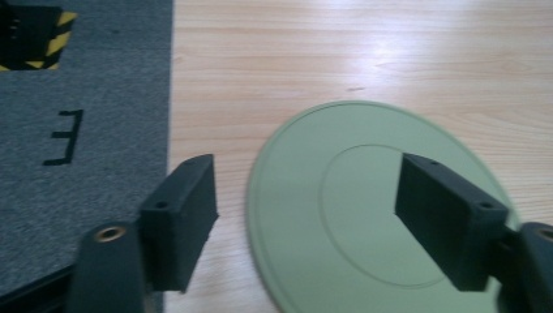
**Camera-to-plate at 364,215 range? I need it in mm. Just the number.**
158

